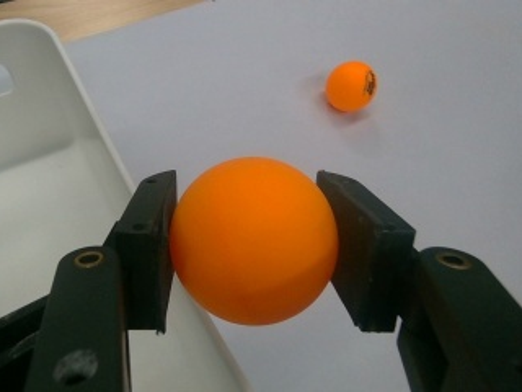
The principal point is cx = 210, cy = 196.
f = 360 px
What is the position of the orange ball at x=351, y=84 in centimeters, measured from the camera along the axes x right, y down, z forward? (11.2, -8.9, 28.0)
